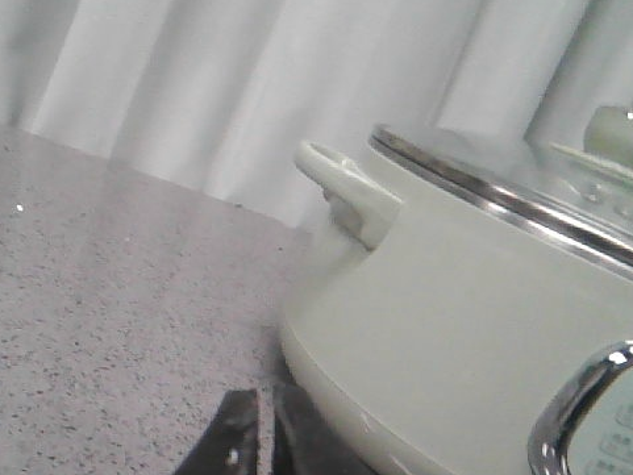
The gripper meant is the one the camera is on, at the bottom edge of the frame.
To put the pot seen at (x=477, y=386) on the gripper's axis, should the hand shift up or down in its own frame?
down
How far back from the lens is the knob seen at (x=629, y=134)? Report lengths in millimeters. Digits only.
310
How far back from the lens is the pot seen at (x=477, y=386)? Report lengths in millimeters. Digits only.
254
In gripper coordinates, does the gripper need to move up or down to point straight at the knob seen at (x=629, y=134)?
up
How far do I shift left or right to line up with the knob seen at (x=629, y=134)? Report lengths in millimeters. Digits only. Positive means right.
175
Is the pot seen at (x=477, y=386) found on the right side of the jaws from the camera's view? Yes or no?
yes
